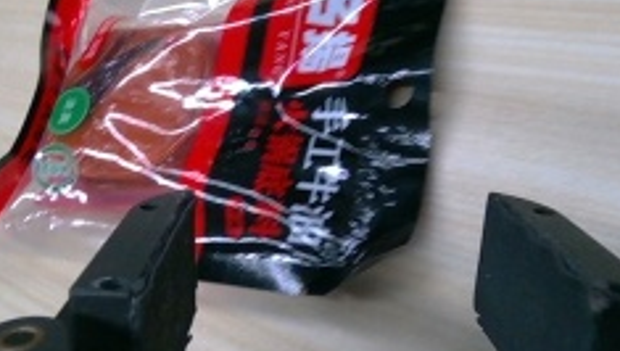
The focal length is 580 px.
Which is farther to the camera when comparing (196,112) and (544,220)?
(196,112)

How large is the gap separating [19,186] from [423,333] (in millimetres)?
138

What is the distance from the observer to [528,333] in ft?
0.278

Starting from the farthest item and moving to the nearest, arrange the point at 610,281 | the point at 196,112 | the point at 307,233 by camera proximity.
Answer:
1. the point at 196,112
2. the point at 307,233
3. the point at 610,281

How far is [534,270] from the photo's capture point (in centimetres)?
8.3

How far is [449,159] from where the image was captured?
15.5 cm

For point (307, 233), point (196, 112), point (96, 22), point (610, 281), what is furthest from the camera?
point (96, 22)

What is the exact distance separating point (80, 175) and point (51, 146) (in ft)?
0.051

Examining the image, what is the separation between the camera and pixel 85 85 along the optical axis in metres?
0.186

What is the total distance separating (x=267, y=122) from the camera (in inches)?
6.52

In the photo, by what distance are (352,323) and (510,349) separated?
60mm

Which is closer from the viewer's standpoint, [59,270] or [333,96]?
[333,96]

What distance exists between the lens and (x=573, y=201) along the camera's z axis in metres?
0.139

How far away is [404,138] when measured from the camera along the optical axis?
0.155 meters

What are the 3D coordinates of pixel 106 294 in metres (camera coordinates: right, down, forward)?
(-0.025, 0.014, 0.068)

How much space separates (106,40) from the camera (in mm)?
196

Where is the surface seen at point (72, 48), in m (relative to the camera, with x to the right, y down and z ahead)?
(-0.086, -0.046, 0.204)

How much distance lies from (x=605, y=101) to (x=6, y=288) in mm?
195

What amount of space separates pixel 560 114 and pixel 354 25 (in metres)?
0.062

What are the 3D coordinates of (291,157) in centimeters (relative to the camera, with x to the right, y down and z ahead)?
(-0.5, -0.5, 15.9)

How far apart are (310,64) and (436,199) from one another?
0.177ft

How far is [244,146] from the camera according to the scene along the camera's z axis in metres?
0.164

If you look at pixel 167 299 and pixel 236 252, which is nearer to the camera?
pixel 167 299
